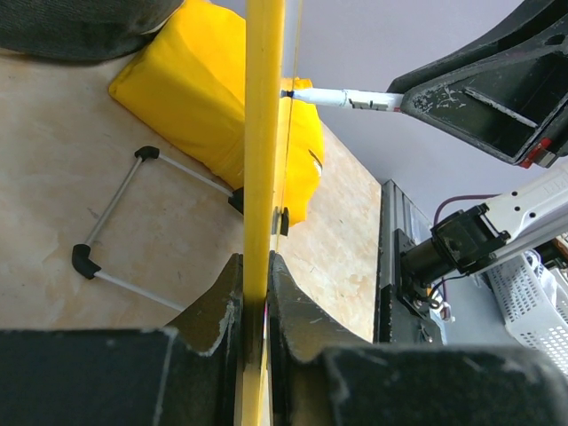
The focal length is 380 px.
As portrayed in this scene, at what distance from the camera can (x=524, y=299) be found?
866mm

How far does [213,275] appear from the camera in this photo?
0.380ft

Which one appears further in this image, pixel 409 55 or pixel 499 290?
pixel 499 290

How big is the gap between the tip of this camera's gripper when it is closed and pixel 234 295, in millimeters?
50

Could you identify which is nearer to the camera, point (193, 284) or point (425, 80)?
point (425, 80)

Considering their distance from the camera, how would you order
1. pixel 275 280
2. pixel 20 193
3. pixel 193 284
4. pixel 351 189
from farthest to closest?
pixel 351 189 → pixel 193 284 → pixel 20 193 → pixel 275 280

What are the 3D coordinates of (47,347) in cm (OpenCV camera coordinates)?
(-2.0, 1.2, 3.1)

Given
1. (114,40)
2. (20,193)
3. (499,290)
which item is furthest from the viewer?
(499,290)

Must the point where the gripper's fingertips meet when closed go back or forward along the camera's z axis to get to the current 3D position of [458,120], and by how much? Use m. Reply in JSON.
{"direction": "forward", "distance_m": 0.080}

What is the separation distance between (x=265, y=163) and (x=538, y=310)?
3.068ft

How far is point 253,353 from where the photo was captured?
0.363ft

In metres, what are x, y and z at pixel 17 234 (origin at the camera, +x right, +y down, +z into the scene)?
(-0.167, 0.014, 0.225)

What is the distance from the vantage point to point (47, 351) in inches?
1.23

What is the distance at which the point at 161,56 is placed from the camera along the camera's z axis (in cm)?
37.7

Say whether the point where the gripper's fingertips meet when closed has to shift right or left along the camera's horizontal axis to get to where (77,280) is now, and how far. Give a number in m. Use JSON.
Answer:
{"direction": "left", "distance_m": 0.122}

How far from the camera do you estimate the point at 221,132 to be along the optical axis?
1.264ft

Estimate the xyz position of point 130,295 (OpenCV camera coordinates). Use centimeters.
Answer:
(-10.7, 5.8, 26.0)

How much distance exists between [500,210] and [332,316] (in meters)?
0.561

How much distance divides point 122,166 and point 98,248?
0.090 m

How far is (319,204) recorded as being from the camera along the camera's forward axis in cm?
57.1

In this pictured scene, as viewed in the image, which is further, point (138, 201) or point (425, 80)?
point (138, 201)

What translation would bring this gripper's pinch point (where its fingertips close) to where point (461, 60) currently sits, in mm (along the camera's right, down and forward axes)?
(111, -105, 73)

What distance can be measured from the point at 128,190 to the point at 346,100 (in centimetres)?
19.7

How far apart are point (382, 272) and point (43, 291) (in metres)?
0.478

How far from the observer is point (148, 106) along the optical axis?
36.0 centimetres

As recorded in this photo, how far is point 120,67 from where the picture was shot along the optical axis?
0.397m

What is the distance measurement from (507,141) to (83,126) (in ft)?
1.032
